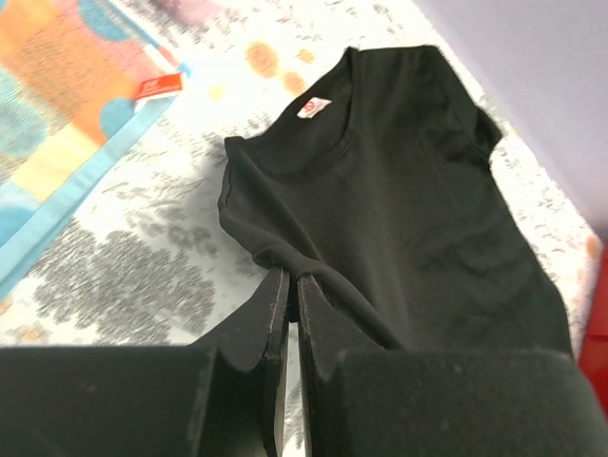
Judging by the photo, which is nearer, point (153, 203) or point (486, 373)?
point (486, 373)

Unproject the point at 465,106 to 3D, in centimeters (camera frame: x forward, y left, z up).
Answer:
(54.3, -21.1, 16.0)

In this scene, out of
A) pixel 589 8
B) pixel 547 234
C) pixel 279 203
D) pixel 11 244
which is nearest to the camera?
pixel 11 244

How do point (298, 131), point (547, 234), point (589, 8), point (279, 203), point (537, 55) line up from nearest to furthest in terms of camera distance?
point (279, 203), point (298, 131), point (589, 8), point (537, 55), point (547, 234)

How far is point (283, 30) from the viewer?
0.430 metres

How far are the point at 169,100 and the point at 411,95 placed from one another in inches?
11.77

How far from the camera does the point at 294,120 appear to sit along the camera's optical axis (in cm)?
41.7

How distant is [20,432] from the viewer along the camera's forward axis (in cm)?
2.9

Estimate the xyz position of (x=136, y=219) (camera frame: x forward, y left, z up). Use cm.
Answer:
(33.0, 13.5, 0.8)

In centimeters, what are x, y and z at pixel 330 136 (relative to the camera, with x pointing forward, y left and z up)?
(43.4, -2.7, 9.6)

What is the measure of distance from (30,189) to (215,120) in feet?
0.529

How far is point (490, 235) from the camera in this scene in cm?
54.3

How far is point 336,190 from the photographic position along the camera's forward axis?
420 millimetres

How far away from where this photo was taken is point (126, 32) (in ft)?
1.105

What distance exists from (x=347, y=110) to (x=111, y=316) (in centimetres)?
31.0

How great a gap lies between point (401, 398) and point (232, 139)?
0.360 metres

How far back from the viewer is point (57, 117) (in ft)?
0.988

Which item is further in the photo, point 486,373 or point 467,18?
point 467,18

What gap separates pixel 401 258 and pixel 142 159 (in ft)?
0.941

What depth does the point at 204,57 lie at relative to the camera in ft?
1.245

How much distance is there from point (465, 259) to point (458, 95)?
8.37 inches

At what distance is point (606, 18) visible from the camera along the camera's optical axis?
48.6 centimetres
